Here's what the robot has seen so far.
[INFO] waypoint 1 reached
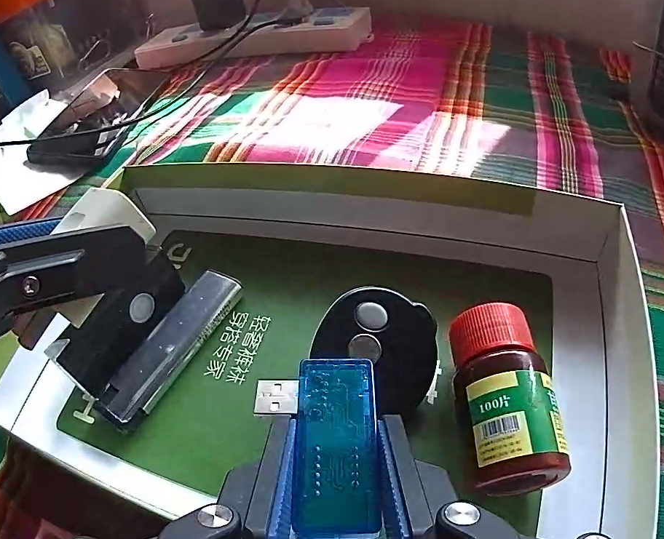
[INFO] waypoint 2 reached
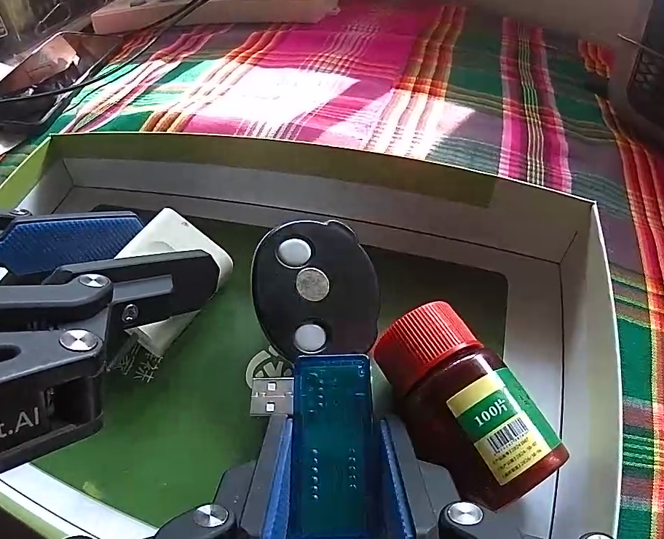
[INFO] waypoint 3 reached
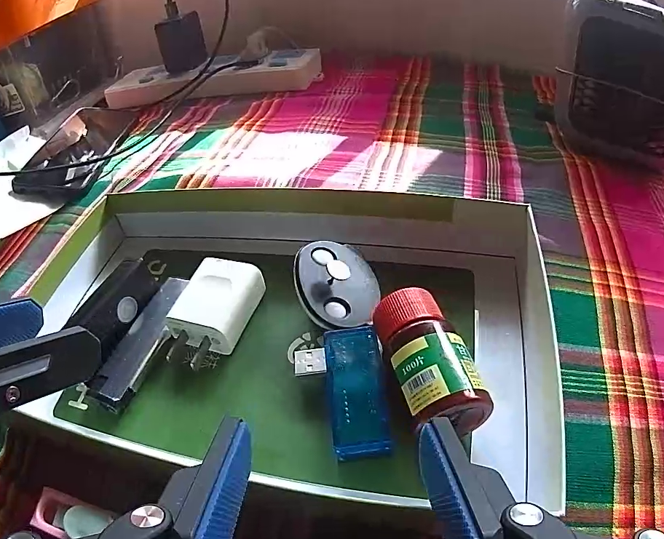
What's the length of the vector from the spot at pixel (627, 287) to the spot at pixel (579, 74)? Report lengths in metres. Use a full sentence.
Taking depth into account, the spot at pixel (627, 287) and the spot at pixel (579, 74) are 0.178 m apart.
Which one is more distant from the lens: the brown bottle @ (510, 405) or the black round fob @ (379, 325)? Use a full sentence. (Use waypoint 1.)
Between the black round fob @ (379, 325) and the brown bottle @ (510, 405), the one that lies farther from the camera is the black round fob.
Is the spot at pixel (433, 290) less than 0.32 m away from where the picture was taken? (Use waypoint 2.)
Yes
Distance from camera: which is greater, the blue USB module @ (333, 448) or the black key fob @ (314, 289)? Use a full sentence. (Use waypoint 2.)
Measured from the camera, the farther of the blue USB module @ (333, 448) and the black key fob @ (314, 289) is the black key fob.
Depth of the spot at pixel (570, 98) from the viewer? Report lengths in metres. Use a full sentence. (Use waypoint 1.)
The camera is separated from the spot at pixel (570, 98) by 0.291 m.
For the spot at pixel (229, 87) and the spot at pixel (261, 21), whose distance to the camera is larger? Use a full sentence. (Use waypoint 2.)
For the spot at pixel (229, 87) versus the spot at pixel (261, 21), the deeper object is the spot at pixel (261, 21).
